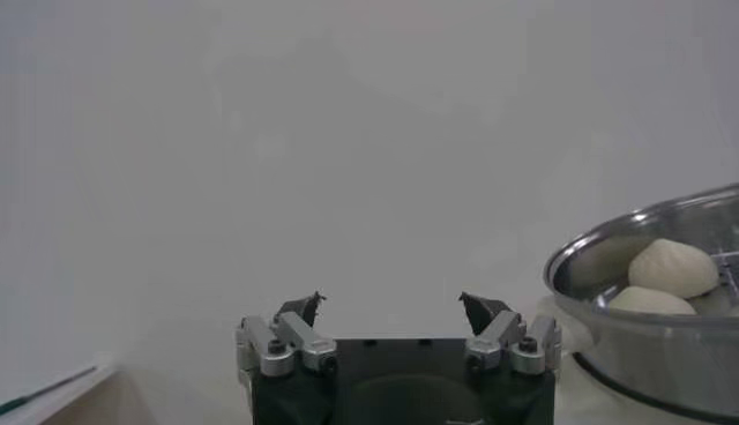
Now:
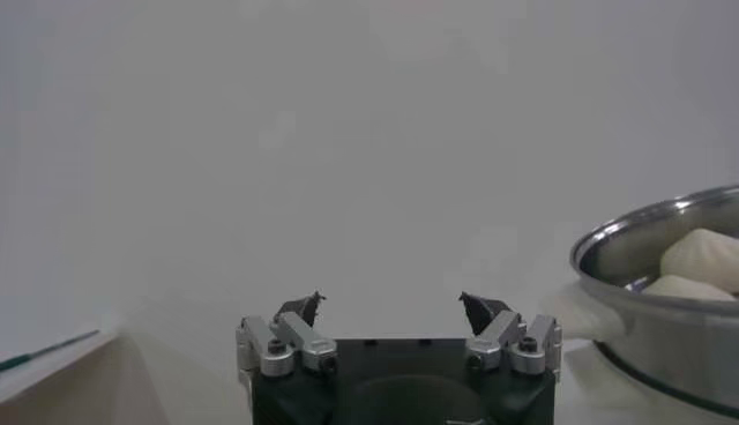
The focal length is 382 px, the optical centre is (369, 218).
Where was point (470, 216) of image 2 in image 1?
[453, 234]
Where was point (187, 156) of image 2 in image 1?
[177, 191]
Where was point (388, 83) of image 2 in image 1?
[368, 112]
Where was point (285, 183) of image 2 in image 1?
[274, 212]
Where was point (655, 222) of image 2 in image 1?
[620, 234]
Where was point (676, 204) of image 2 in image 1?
[637, 217]
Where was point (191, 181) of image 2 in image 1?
[182, 216]
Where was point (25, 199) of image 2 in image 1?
[17, 242]
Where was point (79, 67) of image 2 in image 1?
[66, 111]
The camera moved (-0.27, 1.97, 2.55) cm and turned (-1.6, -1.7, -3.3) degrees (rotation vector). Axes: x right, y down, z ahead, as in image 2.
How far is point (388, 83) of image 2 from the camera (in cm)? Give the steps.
Same point in image 1: (368, 112)
Lens distortion: small
With the camera's turn undone = (368, 112) rotated by (1.6, 1.7, 3.3) degrees = (386, 101)
Shift in y = 101 − 83 = 18 px
Pixels from centre = 101 − 218 = -117 px
Depth = (focal length × move down − pixels from centre × move ahead) ÷ shift = (382 × 1.97 − (-117) × 2.55) ÷ 18 = (752.54 − (-298.35)) ÷ 18 = 1050.89 ÷ 18 = 58.4 cm
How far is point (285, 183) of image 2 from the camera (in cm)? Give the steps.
Same point in image 1: (274, 212)
Lens distortion: small
With the camera's turn undone = (274, 212) rotated by (1.6, 1.7, 3.3) degrees = (287, 196)
Shift in y = 196 − 183 = 13 px
Pixels from centre = 196 − 218 = -22 px
Depth = (focal length × move down − pixels from centre × move ahead) ÷ shift = (382 × 1.97 − (-22) × 2.55) ÷ 13 = (752.54 − (-56.1)) ÷ 13 = 808.64 ÷ 13 = 62.2 cm
